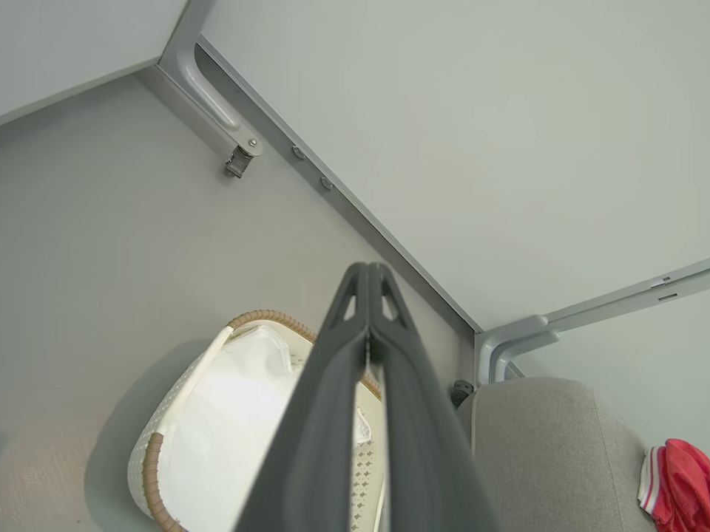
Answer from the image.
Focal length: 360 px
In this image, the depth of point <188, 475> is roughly 371 millimetres.
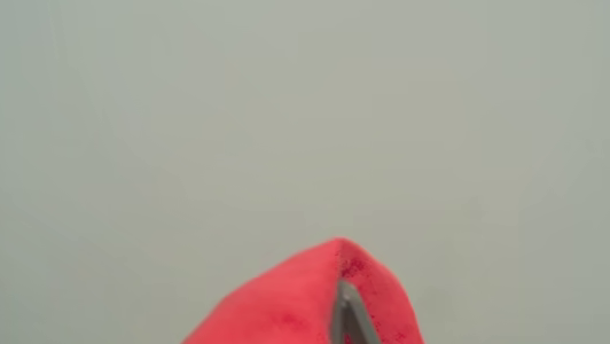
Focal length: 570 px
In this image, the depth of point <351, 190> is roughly 625 millimetres.
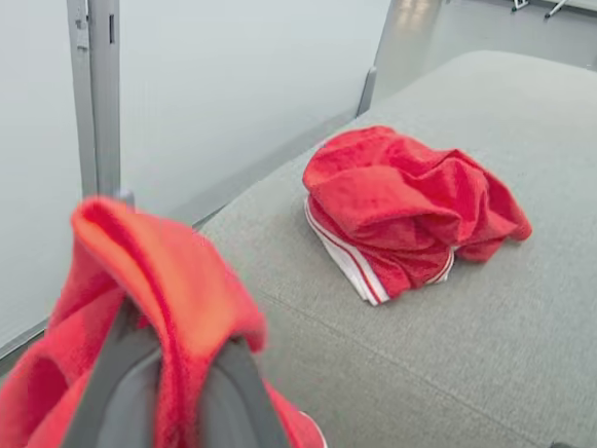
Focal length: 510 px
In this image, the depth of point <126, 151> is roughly 732 millimetres.
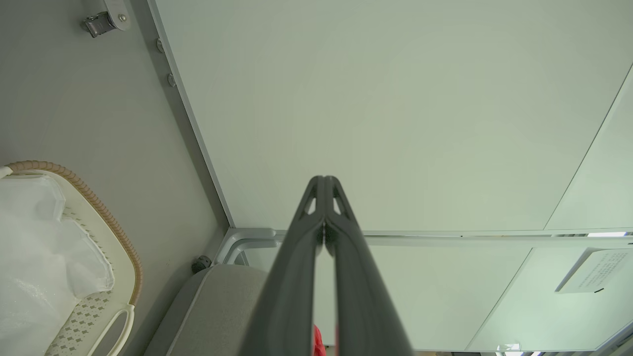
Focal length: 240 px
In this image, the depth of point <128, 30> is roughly 560 millimetres.
